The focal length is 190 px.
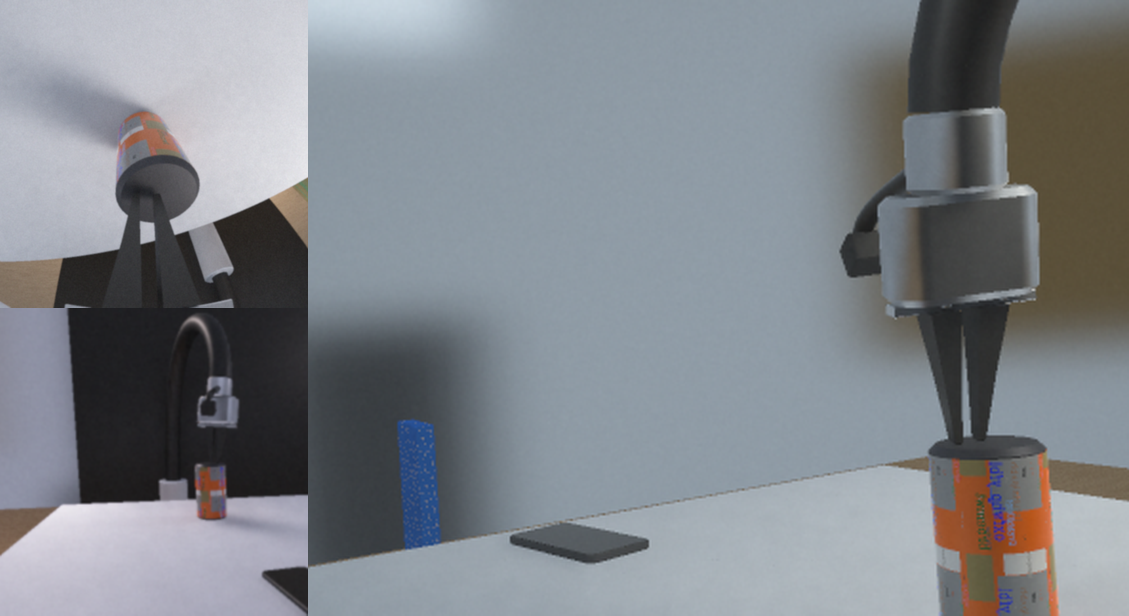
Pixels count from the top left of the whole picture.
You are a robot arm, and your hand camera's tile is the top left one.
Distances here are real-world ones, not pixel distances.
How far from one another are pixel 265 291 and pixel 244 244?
0.616 feet

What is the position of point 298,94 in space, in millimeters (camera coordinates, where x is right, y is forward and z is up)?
(247, 252, 99)

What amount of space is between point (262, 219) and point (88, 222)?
61.4 cm

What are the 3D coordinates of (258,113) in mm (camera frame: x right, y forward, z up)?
(159, 258, 60)

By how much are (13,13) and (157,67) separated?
0.198 metres

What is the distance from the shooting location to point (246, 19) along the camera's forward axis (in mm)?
191

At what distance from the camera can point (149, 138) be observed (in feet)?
0.509

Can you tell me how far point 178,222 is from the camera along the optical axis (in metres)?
0.336

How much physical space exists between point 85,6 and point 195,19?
5.11 inches

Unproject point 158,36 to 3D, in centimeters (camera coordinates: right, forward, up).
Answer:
(0.7, 19.3, 13.5)

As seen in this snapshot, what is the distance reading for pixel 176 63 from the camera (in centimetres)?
21.1

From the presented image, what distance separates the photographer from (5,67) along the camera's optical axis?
0.173m

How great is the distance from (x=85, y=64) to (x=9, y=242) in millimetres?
418

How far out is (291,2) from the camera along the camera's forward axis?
0.584 ft

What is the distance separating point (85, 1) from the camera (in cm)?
15.8

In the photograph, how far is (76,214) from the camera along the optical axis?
0.294 meters

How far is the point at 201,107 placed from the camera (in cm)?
24.1
